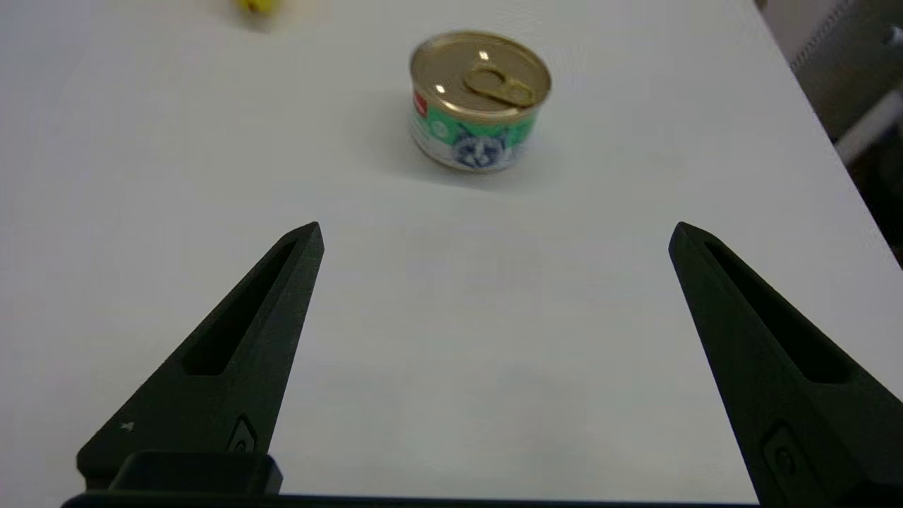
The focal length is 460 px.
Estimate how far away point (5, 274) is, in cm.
16.8
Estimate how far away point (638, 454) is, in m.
0.158
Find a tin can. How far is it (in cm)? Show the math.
Position in the image: (481, 78)
Edge pixels: (440, 162), (497, 35)
Size in pixels = √((497 - 440)² + (162 - 35)²) = 139 px
Physical size ≈ 7.3 cm
Depth = focal length · physical size / size in pixels = 460 · 7.3 / 139 = 24.2 cm
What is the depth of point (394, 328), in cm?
17.4
